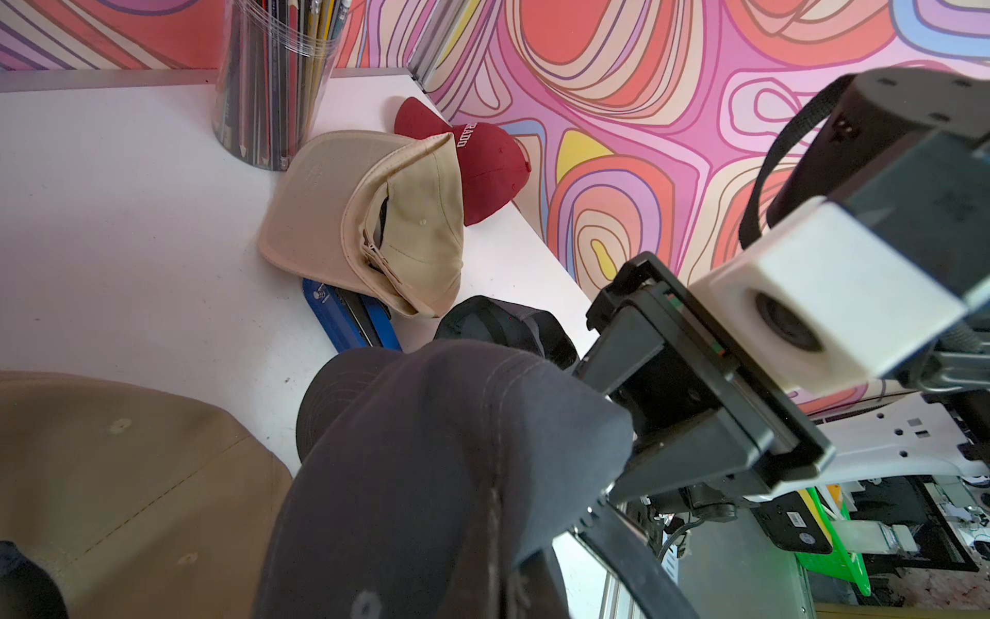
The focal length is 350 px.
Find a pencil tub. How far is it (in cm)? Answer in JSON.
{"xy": [280, 56], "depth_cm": 29.2}
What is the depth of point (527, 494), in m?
0.076
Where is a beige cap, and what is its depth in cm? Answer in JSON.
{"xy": [352, 168], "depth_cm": 37.3}
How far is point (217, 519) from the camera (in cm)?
22.1
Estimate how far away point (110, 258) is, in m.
0.263
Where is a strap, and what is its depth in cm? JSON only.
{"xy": [816, 110], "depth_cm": 14.9}
